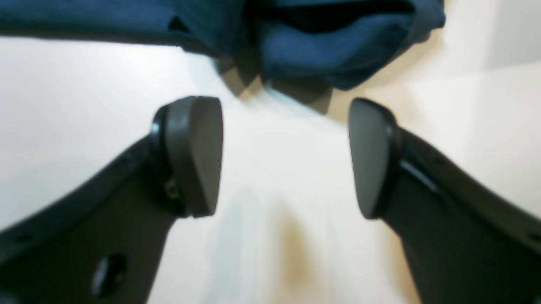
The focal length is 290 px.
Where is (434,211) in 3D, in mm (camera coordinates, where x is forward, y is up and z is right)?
(68, -14, 40)

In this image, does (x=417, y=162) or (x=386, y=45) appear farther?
(x=386, y=45)

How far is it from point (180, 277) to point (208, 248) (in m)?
0.021

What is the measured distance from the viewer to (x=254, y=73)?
184 mm

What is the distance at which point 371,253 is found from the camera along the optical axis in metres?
0.176

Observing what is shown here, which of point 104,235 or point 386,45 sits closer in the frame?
point 104,235

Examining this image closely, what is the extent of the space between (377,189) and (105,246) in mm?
72

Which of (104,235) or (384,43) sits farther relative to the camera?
(384,43)

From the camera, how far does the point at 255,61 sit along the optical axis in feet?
0.607

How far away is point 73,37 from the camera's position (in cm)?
17.8

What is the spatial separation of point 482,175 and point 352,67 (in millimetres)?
123

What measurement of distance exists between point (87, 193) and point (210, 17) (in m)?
0.112

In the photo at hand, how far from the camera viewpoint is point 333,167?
0.592 feet

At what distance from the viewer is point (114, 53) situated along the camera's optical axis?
0.179m

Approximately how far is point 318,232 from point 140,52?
0.514 feet

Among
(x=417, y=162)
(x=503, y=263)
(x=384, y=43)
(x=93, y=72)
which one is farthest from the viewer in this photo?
(x=93, y=72)

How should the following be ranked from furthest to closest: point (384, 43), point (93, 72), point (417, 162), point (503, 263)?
point (93, 72) → point (384, 43) → point (417, 162) → point (503, 263)

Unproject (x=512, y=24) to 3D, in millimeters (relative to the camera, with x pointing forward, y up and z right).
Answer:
(202, 97, 185)

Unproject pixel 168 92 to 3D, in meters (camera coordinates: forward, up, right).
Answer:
(0.178, 0.037, -0.063)

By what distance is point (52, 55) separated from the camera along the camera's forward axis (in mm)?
176

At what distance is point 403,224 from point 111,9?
0.637ft

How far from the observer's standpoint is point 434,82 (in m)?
0.192

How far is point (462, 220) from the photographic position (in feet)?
0.196
